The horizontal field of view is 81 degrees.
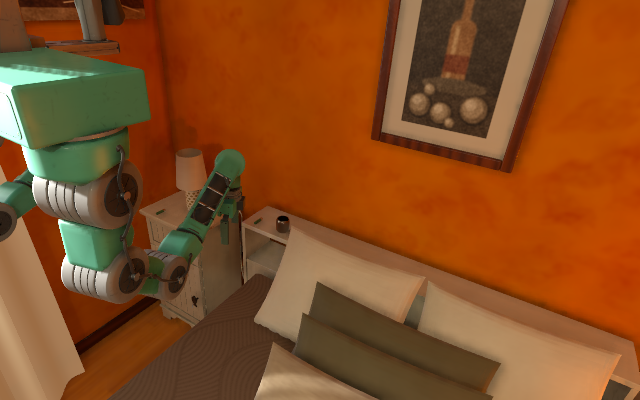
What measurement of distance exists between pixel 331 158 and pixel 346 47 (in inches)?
16.96

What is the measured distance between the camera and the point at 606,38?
3.202ft

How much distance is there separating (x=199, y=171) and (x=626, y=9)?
1.58m

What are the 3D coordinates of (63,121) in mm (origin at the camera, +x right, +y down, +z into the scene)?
(-338, -103, 496)

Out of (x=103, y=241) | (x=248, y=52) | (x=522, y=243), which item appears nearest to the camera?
(x=103, y=241)

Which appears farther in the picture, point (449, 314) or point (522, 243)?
point (522, 243)

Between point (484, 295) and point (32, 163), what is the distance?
1.36m

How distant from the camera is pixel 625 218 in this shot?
43.63 inches

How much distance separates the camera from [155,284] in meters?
0.78

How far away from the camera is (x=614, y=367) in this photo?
41.87 inches

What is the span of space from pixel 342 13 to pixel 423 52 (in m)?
0.32

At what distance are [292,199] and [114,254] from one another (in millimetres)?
1139

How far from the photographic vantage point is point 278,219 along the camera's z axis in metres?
1.64

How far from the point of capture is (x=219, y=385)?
4.020 ft

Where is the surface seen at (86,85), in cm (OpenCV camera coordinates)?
(-31.5, -15.4, 50.8)

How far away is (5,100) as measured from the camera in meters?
0.45

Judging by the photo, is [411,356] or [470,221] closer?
[411,356]

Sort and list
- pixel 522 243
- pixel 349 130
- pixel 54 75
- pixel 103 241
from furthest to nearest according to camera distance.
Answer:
1. pixel 349 130
2. pixel 522 243
3. pixel 103 241
4. pixel 54 75

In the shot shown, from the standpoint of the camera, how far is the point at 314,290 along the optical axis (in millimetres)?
1363

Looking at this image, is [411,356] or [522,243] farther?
[522,243]

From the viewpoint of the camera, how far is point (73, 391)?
68.59 inches

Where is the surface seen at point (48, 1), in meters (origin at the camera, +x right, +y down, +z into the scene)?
(-0.969, -0.708, 1.344)

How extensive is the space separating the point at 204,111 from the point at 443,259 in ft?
4.20
